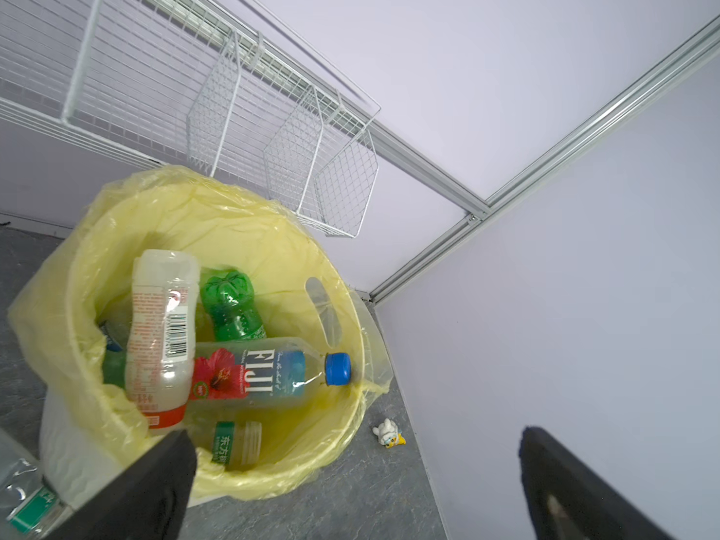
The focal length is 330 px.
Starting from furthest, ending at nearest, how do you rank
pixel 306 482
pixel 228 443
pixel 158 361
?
pixel 306 482 > pixel 228 443 > pixel 158 361

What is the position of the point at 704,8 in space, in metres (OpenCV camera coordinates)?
(0.537, -0.383, 0.519)

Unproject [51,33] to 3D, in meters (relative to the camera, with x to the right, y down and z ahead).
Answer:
(-0.325, -0.232, 0.330)

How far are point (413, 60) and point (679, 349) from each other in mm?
594

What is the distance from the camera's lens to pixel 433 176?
63.7 centimetres

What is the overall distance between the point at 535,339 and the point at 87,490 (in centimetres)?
71.9

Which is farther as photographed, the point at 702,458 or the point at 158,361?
the point at 702,458

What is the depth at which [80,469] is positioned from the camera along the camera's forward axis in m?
0.258

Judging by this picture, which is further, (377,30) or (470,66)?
(470,66)

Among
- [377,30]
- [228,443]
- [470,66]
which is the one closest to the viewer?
[228,443]

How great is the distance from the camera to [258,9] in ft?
1.196

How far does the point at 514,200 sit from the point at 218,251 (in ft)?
2.126

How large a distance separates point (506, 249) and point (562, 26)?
40.6cm

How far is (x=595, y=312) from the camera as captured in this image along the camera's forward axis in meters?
0.628

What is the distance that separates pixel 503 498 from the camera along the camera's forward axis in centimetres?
66.6

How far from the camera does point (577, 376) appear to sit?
0.629 meters

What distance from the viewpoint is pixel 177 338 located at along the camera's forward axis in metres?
0.283

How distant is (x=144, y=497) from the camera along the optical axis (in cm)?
7.5

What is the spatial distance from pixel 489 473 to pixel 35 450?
73.7cm

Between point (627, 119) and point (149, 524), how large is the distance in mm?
868

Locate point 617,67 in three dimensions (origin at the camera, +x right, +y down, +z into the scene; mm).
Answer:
(438, -323, 566)

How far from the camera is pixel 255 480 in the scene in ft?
0.704

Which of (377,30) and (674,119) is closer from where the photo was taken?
(377,30)
